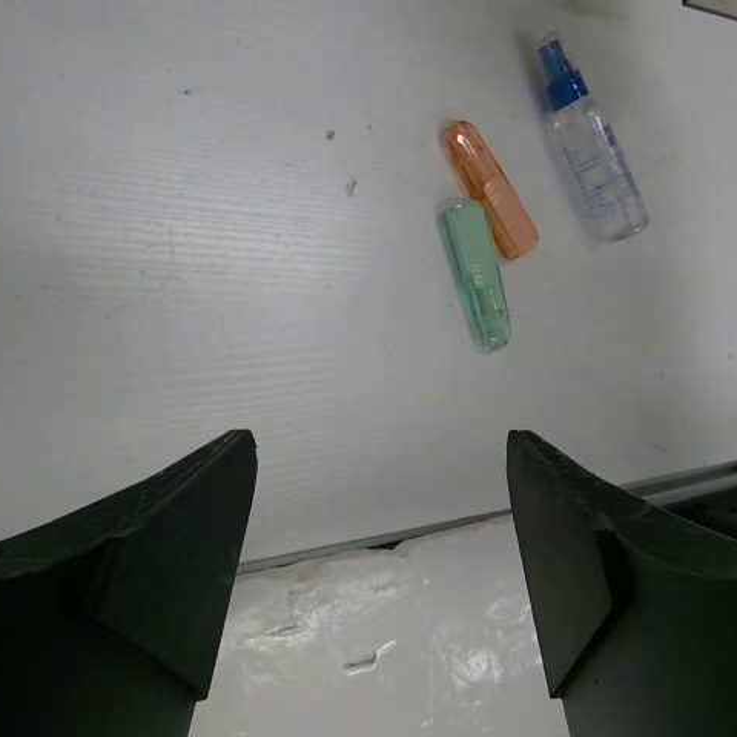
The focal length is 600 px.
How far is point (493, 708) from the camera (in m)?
0.34
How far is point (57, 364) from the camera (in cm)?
23.9
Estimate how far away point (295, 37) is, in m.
0.30
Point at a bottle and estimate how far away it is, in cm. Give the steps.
Position in the image: (585, 146)
Edges: (538, 50), (626, 237)
Size in pixels = sqrt((626 - 538)**2 + (237 - 50)**2) = 207 px
Actual size ~ 12.8 cm
Distance = focal length * actual size / size in pixels = 600 * 12.8 / 207 = 37.1 cm
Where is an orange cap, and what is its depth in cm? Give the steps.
Position in the image: (485, 185)
Edges: (452, 123), (526, 254)
Size in pixels = sqrt((526 - 452)**2 + (254 - 123)**2) = 150 px
Actual size ~ 8.5 cm
Distance = focal length * actual size / size in pixels = 600 * 8.5 / 150 = 34.0 cm
